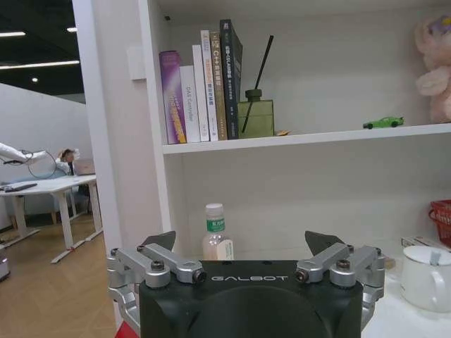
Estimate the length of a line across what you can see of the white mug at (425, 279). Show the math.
Real size ≈ 11.8 cm
Edge pixels: (425, 246), (425, 309)
Size in pixels = 309 - 246 = 63 px
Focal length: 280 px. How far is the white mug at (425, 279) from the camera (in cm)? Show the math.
Distance from the camera = focal length * real size / size in pixels = 280 * 11.8 / 63 = 52.4 cm
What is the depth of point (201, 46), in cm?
59.4
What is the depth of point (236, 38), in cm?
66.4
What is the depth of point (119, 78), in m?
0.796
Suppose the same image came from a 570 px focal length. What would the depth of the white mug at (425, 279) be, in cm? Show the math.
Distance from the camera = focal length * real size / size in pixels = 570 * 11.8 / 63 = 106.8 cm
